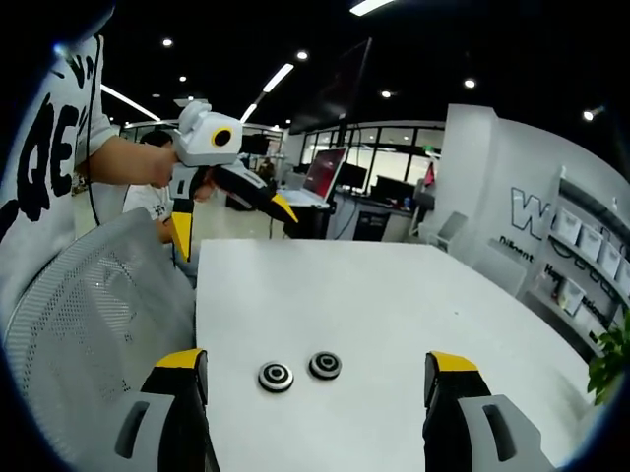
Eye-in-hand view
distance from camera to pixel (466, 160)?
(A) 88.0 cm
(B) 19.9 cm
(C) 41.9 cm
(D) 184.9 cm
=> D
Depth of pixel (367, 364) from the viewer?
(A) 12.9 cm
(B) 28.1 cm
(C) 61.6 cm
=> B
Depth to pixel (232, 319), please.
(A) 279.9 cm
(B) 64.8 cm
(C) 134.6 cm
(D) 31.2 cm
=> D
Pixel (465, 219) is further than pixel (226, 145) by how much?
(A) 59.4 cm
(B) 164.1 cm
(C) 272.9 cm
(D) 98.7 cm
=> B
